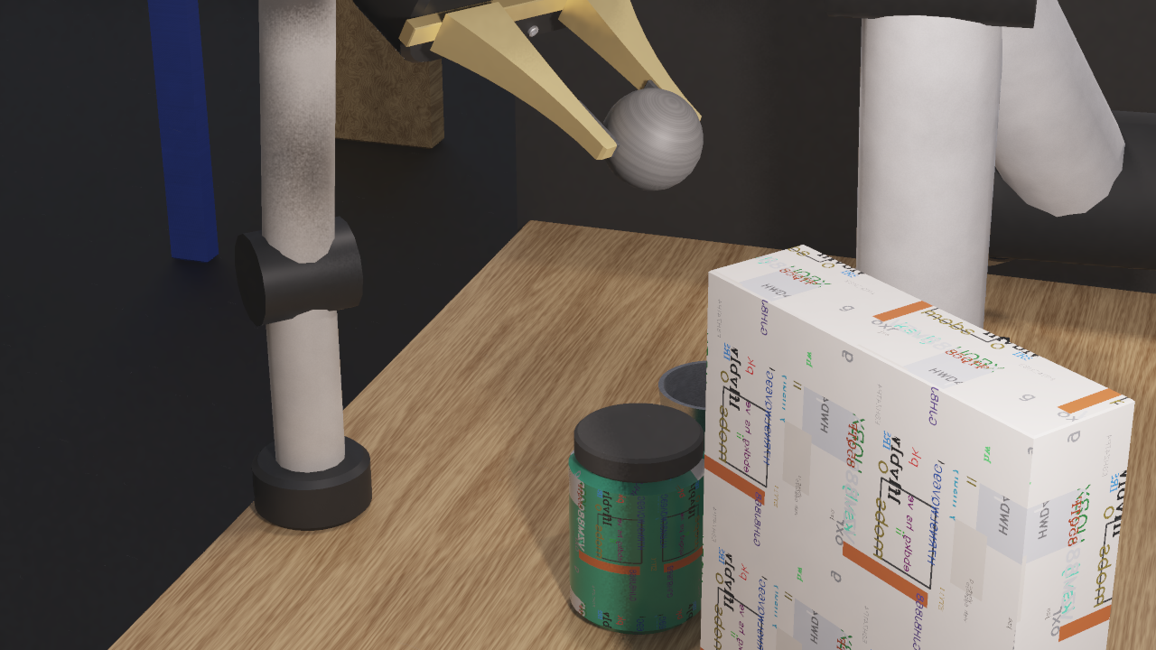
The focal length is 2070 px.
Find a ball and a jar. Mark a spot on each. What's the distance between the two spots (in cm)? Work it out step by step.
Ball: at (654, 139), depth ≈ 78.4 cm
Jar: at (637, 517), depth ≈ 114.0 cm
Offset in the image plane ≈ 17.7 cm
Depth offset = 114.0 - 78.4 = 35.6 cm
Straight-line distance = √(offset in the image plane² + depth offset²) = √(17.7² + 35.6²) = 39.8 cm
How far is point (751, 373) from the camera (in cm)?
90.8
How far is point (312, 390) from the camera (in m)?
1.262
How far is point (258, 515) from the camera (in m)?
1.305
